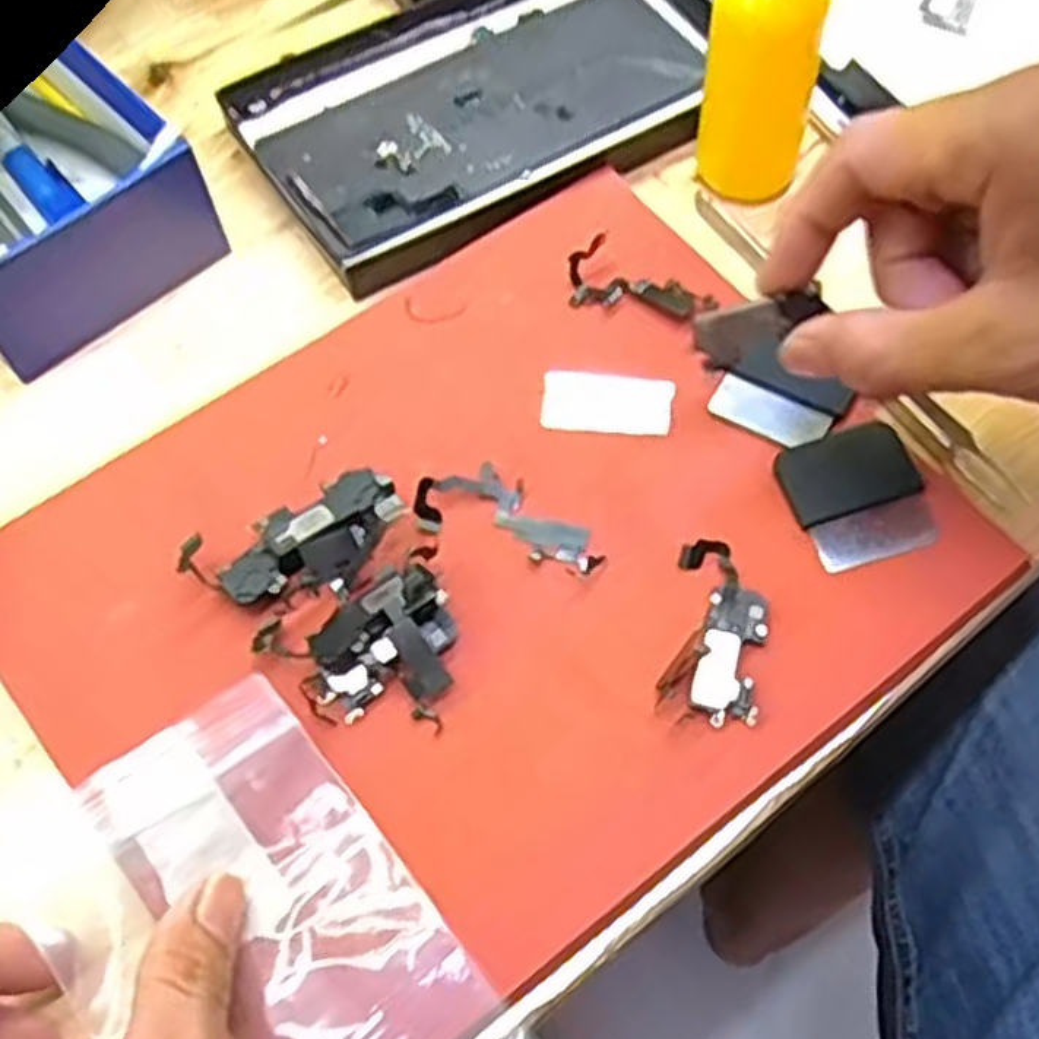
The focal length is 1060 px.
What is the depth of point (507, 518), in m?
0.30
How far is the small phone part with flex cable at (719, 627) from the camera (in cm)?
29.3
